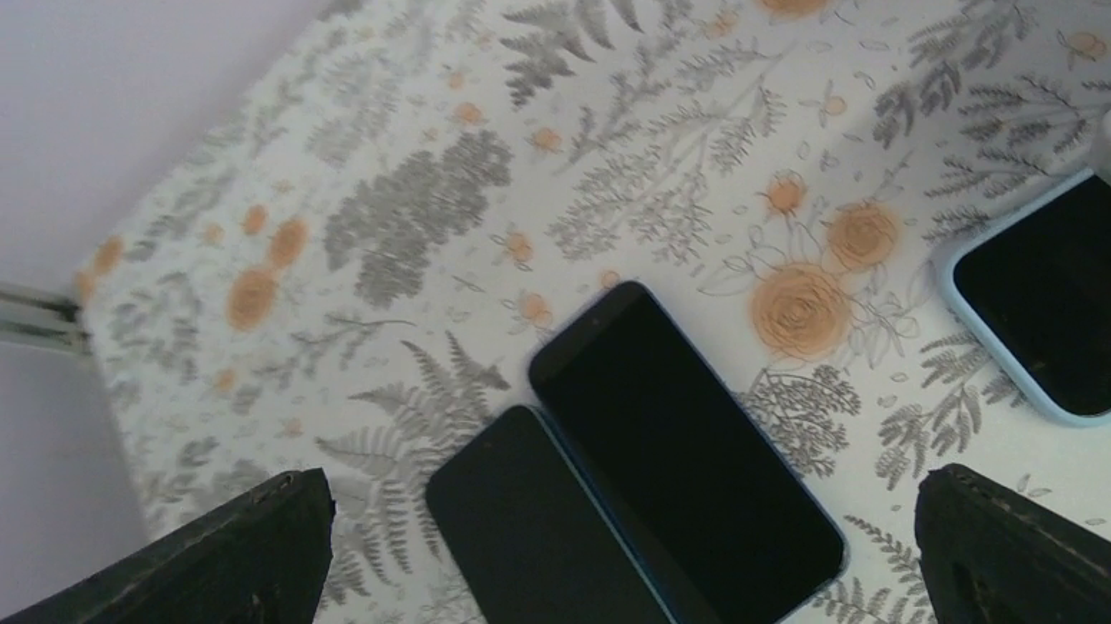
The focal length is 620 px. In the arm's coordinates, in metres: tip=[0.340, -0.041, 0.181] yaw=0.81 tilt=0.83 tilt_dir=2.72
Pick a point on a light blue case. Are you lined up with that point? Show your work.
Light blue case: at (971, 319)
Spot straight below the gripper: (768, 498)
Offset right in the image ≈ 0.081 m
Offset up in the image ≈ 0.064 m
Image right, in the arm's axes = (cos(yaw), sin(yaw)) = (cos(0.81), sin(0.81)) = (0.689, 0.724)
Image up, in the arm's axes = (-sin(yaw), cos(yaw)) = (-0.724, 0.689)
Move = offset right × image right + offset up × image up = 0.081 × (0.689, 0.724) + 0.064 × (-0.724, 0.689) = (0.009, 0.103) m
New position = tip + move = (0.340, -0.041) + (0.009, 0.103) = (0.349, 0.062) m
Length of the move = √(0.009² + 0.103²) = 0.103 m
Lined up (within 0.02 m)? 0.103 ≥ 0.02, so no
